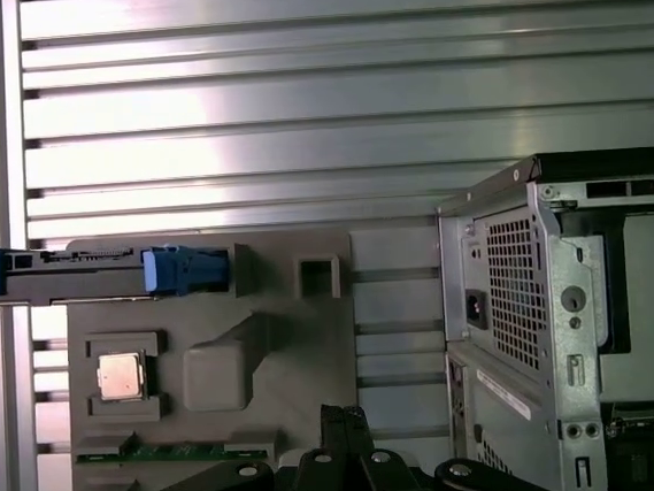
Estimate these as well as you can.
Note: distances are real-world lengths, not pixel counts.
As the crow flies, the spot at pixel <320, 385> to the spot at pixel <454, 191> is 177 mm.
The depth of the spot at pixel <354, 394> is 337 mm.
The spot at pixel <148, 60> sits 352 mm from the camera.
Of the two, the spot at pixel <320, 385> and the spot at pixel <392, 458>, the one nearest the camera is the spot at pixel <392, 458>.
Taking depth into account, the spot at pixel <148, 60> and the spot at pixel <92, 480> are 324 mm apart.
